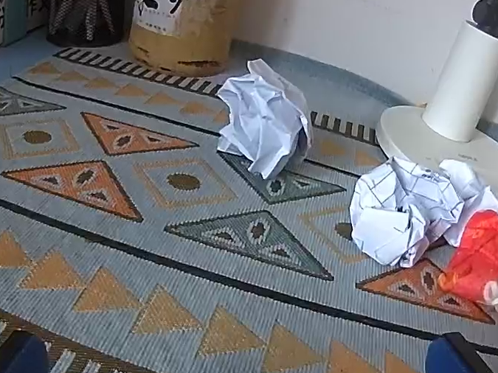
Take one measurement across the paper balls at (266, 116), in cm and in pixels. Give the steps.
Actual size: about 5.6 cm
Endpoints: (235, 155), (292, 84)
Size in the image = sqrt((292 - 235)^2 + (155 - 84)^2) = 91 px
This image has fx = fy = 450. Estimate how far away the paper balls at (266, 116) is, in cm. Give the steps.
Distance from the camera = focal length * actual size / size in the image = 450 * 5.6 / 91 = 27.7 cm
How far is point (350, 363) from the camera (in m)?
0.182
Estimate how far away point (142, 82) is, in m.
0.357
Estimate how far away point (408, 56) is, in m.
0.410
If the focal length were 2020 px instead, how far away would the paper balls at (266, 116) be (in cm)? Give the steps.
Distance from the camera = focal length * actual size / size in the image = 2020 * 5.6 / 91 = 124.3 cm
